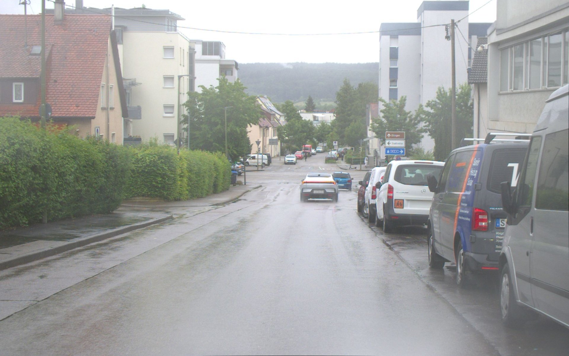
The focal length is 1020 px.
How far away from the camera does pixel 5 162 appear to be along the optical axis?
66.2 ft

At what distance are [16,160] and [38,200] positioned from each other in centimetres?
245

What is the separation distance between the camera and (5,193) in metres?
20.3

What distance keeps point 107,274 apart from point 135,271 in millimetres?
457

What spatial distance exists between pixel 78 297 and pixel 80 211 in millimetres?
15843

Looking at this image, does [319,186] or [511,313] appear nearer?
[511,313]

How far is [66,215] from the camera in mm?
25915

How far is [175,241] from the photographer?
22691mm

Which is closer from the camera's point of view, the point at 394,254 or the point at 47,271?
the point at 47,271

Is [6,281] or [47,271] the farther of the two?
[47,271]

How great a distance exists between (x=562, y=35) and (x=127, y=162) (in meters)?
14.5

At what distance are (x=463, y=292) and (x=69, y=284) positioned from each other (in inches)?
207

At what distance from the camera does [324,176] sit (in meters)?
53.6

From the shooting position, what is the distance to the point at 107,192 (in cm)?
3085

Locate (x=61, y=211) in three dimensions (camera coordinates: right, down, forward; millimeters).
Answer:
(-5510, 907, 25267)

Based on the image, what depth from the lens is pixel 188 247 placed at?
2015cm

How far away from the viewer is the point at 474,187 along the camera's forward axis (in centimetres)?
1302

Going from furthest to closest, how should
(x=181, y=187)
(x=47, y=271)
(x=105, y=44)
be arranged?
1. (x=105, y=44)
2. (x=181, y=187)
3. (x=47, y=271)

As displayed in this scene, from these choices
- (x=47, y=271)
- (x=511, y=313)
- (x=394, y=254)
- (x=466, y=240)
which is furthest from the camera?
(x=394, y=254)

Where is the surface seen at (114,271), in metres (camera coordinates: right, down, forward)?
(-2.55, 1.47, 15.42)

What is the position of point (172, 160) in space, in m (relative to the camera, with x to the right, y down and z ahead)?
(-5.14, -0.62, 47.54)

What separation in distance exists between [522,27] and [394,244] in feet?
49.2

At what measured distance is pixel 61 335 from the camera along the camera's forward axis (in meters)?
9.32
